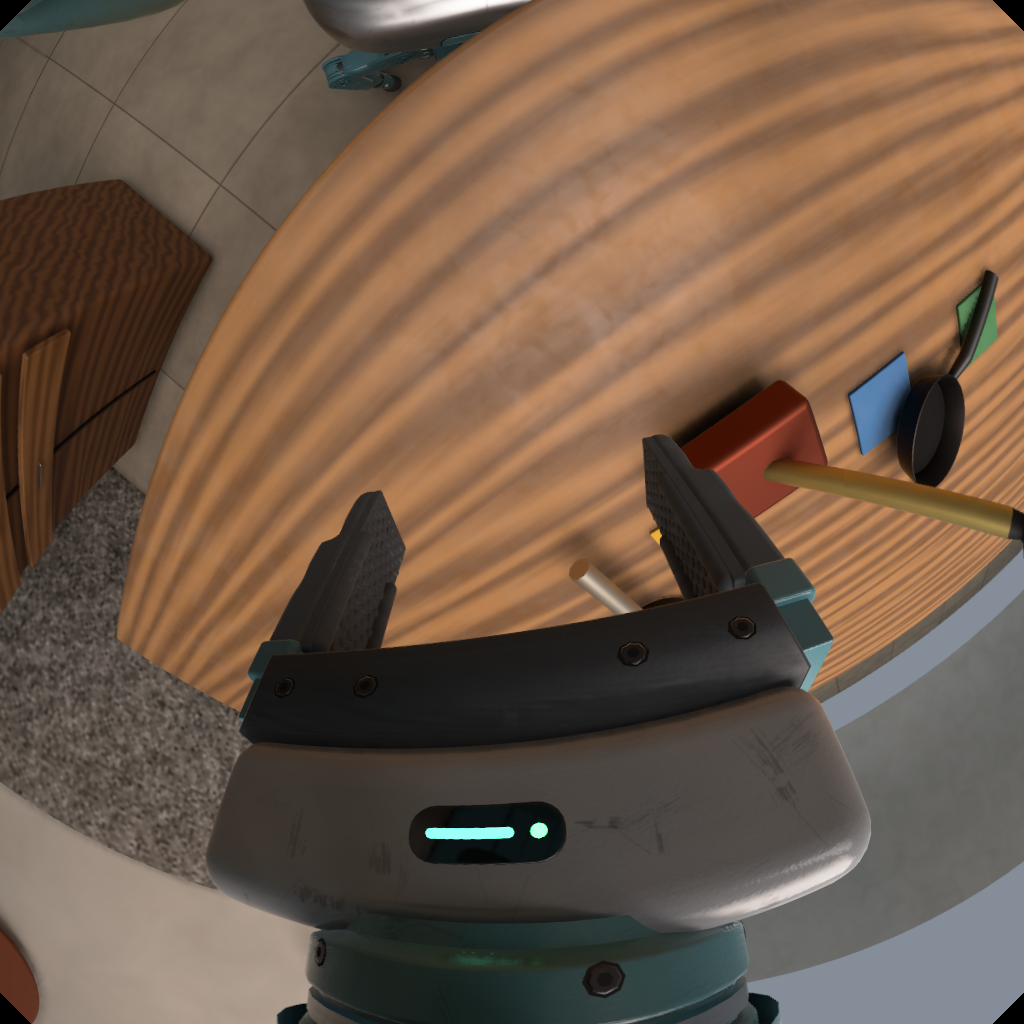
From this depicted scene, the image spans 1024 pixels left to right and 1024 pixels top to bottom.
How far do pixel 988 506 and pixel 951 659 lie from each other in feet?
21.507

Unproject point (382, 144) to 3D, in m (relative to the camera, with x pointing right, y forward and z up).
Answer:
(-0.094, 0.215, 0.267)

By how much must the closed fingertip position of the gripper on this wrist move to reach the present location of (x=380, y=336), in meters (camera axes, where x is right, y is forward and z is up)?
(-0.109, 0.161, 0.137)

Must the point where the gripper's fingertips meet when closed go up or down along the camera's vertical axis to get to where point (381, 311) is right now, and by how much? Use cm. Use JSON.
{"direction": "up", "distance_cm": 15.4}

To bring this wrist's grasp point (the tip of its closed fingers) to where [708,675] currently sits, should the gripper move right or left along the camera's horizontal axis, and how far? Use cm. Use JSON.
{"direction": "right", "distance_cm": 2.6}

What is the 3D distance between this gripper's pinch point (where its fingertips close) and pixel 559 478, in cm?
26.2

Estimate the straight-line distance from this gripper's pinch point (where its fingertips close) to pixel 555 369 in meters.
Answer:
0.221

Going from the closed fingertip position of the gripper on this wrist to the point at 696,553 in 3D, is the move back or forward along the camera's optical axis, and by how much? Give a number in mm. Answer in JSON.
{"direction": "back", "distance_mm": 54}

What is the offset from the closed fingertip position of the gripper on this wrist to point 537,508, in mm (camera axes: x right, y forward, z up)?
(25, 279, -2)

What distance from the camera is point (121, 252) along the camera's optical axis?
53.3 cm

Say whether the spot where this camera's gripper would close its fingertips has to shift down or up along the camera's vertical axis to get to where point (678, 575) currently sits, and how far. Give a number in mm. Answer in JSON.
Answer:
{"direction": "down", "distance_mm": 24}

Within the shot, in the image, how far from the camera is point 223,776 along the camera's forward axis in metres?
1.015

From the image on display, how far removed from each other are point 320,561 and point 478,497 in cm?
30.7

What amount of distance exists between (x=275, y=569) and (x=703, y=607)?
54.0cm

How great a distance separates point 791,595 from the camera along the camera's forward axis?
0.223 ft

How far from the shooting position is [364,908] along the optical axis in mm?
32

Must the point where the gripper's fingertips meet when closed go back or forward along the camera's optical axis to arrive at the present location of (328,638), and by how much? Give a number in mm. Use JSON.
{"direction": "back", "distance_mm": 61}

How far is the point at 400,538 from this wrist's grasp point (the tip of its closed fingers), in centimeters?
4.8

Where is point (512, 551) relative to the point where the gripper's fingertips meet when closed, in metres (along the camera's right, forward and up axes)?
(-0.001, 0.317, -0.050)

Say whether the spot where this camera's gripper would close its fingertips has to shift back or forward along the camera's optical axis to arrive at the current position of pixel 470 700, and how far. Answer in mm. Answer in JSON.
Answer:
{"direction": "back", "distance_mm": 96}
